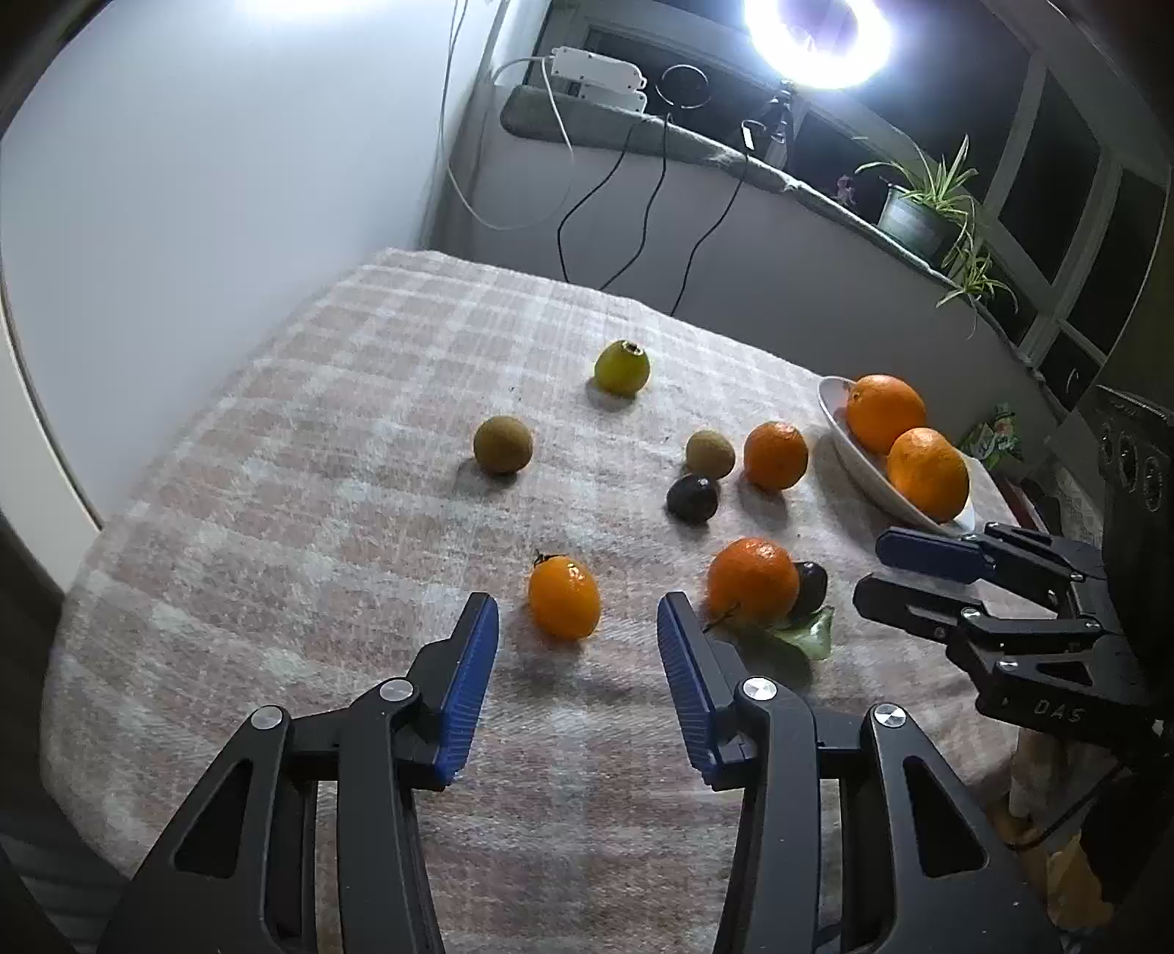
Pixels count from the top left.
Suppose the frame were flipped horizontally; would the dark round fruit @ (690, 498) then be rightward of the small orange fruit @ (927, 472)?
yes

Which sideways nudge to the dark round fruit @ (690, 498) is the risky one with the small orange fruit @ (927, 472) nearby, right or left from the camera's view?
right

